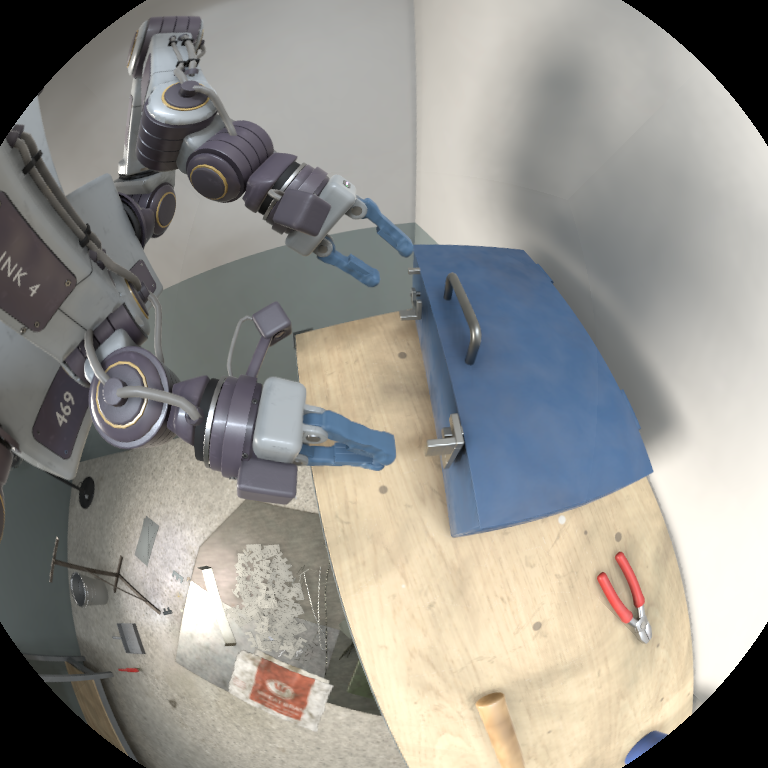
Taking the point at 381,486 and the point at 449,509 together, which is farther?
the point at 381,486

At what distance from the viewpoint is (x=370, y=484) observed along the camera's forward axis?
308mm

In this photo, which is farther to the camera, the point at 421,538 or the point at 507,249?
the point at 507,249

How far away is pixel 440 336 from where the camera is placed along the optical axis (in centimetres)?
27.1

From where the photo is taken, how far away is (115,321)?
11.0 centimetres

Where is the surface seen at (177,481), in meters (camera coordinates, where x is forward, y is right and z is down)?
(1.437, -1.446, 0.683)

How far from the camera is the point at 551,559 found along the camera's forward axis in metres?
0.23

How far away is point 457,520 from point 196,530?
1.80 m

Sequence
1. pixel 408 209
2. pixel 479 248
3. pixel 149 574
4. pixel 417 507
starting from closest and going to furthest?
1. pixel 417 507
2. pixel 479 248
3. pixel 408 209
4. pixel 149 574

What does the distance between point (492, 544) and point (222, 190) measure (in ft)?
1.42

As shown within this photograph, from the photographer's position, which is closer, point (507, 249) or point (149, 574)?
point (507, 249)

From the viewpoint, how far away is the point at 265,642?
0.89 meters

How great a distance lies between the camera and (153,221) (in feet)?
0.77

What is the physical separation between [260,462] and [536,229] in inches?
22.30

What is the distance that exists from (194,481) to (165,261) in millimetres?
1403

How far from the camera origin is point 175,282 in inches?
32.75

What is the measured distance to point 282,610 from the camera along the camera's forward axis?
102.0 cm

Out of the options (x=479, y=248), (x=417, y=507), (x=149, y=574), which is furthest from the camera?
(x=149, y=574)

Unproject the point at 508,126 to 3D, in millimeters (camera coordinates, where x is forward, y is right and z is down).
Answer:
(328, 249, -515)

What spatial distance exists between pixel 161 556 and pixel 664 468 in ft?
7.62

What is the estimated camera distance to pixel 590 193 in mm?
256

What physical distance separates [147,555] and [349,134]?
2.54m

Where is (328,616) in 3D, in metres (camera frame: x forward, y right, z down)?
(1.020, -0.285, 1.195)
